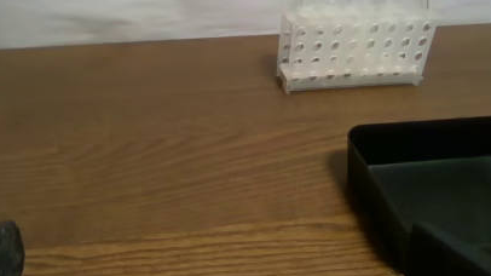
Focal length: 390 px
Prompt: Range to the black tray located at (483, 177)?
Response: 35.6 centimetres

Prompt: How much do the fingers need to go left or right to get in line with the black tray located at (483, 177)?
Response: 23.5 centimetres to the right

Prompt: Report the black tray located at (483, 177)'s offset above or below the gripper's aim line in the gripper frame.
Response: 14.7 centimetres down

